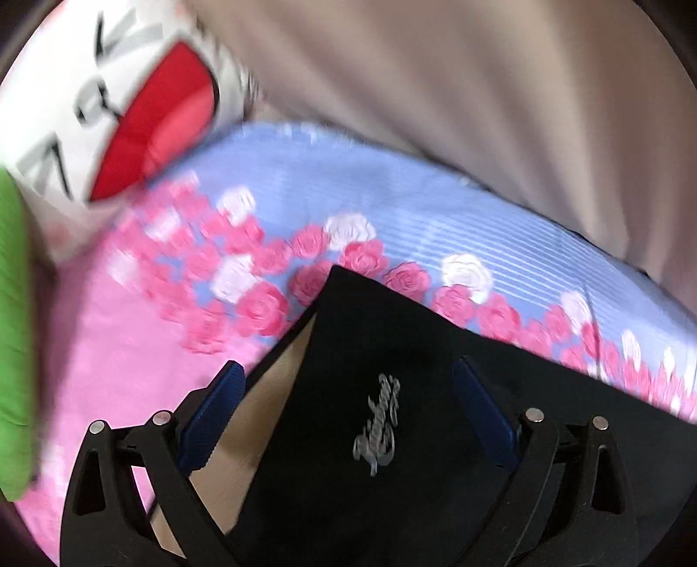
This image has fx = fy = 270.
Operator: In terms of distance from the camera, does the surface at (477, 133) exceed the surface at (316, 425)? Reply YES or NO.
Robot: YES
Operator: Measure the surface at (389, 115) to the surface at (384, 455), straight line. Reply in plain English.
Robot: From the surface at (389, 115) to the surface at (384, 455) it is 22.8 centimeters.
Operator: Which of these is closer to the viewer: the surface at (384, 455) or the surface at (166, 93)? Reply in plain English.
Robot: Comparing how far the surface at (384, 455) and the surface at (166, 93) are from the camera, the nearer is the surface at (384, 455).
Operator: For this image, is the camera closer to the surface at (389, 115) or not, when compared with the surface at (524, 145)? Reply YES or NO.
Robot: NO
Operator: How far away does the surface at (431, 310) sit from the point where this was shot? Reply in plain English.
Robot: The z-distance from the camera to the surface at (431, 310) is 15.5 centimeters.
